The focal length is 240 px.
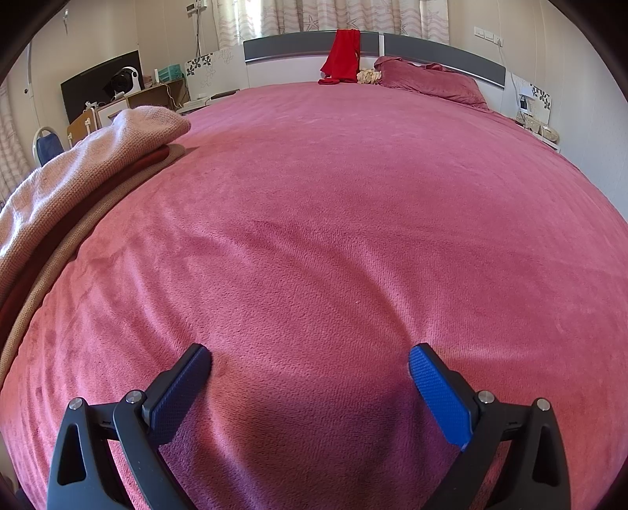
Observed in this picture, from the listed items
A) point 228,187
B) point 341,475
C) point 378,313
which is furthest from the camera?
point 228,187

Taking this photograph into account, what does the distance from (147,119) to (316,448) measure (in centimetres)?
34.2

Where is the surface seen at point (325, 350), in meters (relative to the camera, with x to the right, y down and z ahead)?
(0.008, 0.033, 0.095)

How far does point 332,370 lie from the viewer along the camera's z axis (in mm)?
90

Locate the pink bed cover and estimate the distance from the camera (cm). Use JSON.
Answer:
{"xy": [353, 219], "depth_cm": 14.6}

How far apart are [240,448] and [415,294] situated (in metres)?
0.103

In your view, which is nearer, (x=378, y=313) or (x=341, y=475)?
(x=341, y=475)

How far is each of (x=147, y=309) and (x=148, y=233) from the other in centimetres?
7.6

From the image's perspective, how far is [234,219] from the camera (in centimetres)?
15.5

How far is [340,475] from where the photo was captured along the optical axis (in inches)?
2.50

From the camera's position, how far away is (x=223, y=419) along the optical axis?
79 mm

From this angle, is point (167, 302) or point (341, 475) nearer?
point (341, 475)

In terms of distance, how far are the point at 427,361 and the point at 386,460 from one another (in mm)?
42

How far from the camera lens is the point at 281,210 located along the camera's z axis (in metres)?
0.157

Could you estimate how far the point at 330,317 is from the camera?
0.105 metres

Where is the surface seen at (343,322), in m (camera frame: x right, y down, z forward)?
(0.016, 0.023, 0.103)

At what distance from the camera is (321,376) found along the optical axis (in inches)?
3.48

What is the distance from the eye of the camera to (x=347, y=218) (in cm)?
14.8
